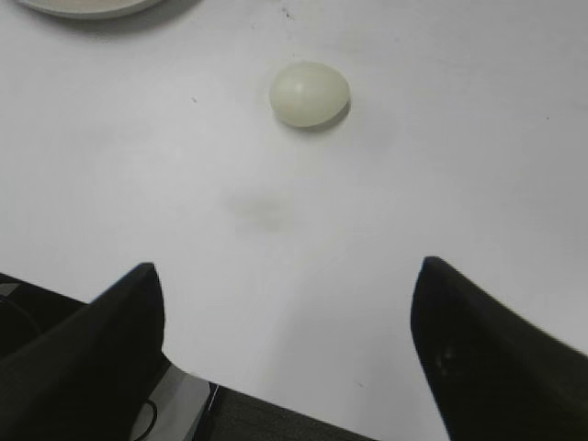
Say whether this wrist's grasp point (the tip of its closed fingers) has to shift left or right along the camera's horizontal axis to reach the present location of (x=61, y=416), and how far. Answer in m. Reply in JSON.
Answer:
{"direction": "left", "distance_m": 0.035}

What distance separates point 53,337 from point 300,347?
274 millimetres

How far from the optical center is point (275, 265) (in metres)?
0.347

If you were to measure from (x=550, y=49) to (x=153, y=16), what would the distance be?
0.318m

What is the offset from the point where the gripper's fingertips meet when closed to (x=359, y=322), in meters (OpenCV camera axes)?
(0.049, 0.064, 0.219)

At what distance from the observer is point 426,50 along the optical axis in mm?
361

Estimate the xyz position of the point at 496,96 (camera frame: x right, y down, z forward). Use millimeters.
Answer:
(157, -84, 355)

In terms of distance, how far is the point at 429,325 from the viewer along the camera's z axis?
110 mm

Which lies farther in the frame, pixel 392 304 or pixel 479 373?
pixel 392 304

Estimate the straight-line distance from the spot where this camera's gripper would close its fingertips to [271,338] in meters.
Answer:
0.234

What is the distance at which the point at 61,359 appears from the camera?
0.076 metres

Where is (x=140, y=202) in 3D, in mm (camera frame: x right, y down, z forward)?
(-124, -1, 360)

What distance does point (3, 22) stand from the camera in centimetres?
38.4

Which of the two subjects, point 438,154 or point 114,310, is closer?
point 114,310

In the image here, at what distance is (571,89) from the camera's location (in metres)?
0.353

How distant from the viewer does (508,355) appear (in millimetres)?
76

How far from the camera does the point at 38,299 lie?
0.355 meters

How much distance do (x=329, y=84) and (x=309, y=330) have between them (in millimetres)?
181

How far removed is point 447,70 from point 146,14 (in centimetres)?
24.8

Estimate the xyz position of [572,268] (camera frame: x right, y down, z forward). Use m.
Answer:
(0.207, 0.049, 0.340)

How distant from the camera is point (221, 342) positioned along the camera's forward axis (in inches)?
13.53

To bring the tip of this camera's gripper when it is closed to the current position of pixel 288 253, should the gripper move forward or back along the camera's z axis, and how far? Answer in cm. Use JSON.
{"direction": "forward", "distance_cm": 22.7}

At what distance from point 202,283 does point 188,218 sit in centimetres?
5.2

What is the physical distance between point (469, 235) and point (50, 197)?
33.2 cm

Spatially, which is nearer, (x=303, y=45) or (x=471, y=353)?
(x=471, y=353)
